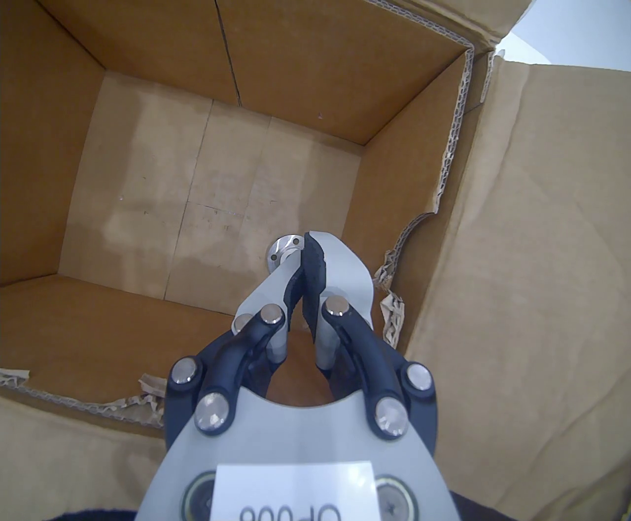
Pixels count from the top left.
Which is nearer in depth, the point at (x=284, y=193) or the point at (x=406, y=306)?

The point at (x=406, y=306).

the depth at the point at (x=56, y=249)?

23.4 cm.

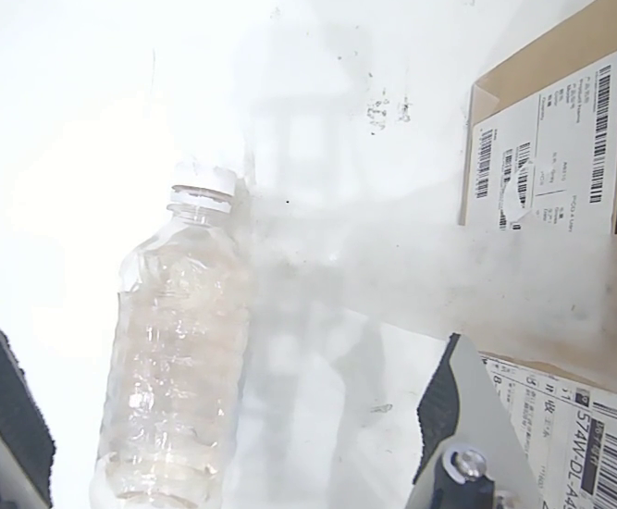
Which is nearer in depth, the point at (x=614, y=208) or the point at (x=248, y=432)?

The point at (x=614, y=208).

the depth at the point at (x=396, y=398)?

26.2 cm.

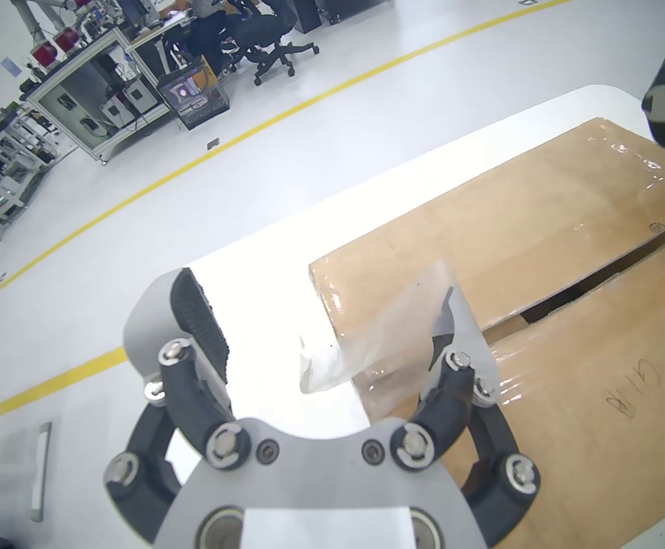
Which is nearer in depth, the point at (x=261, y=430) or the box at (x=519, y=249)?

The point at (x=261, y=430).

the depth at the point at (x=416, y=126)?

141.5 cm.

